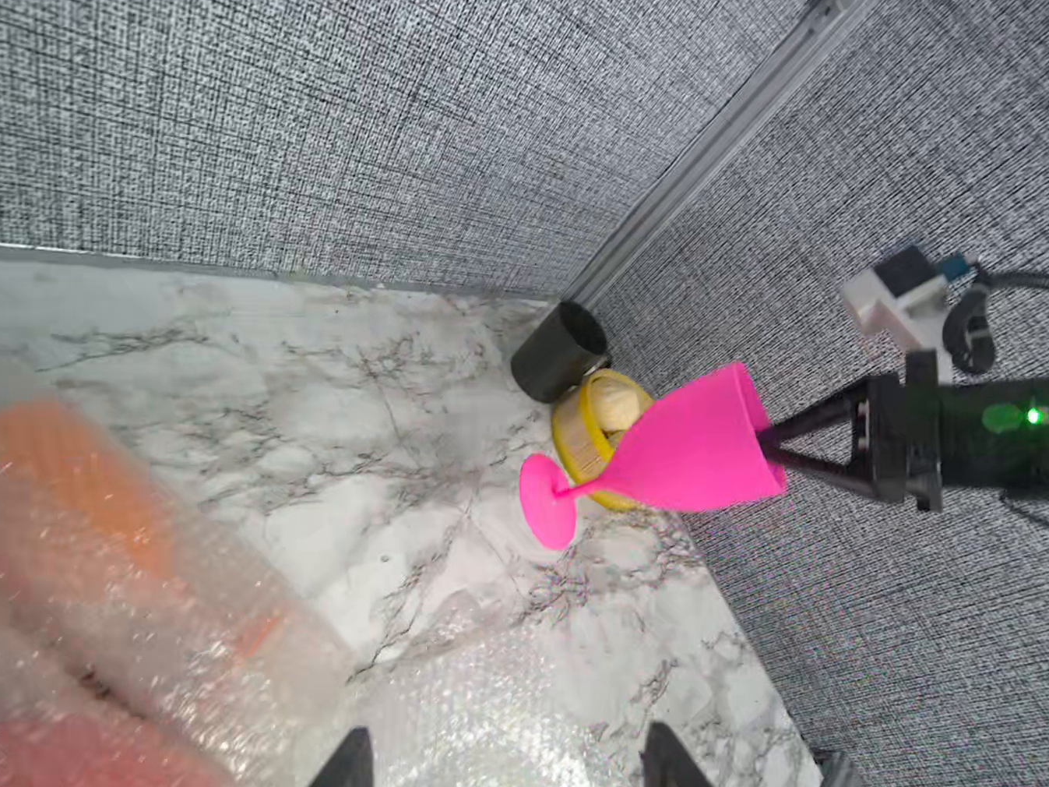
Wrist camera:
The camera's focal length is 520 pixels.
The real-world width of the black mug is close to 0.08 metres.
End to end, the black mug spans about 0.12 metres.
